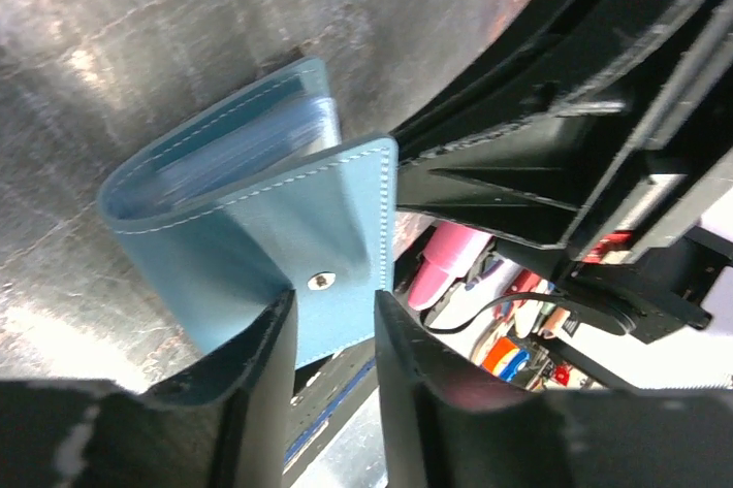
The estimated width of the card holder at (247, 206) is 8 cm.
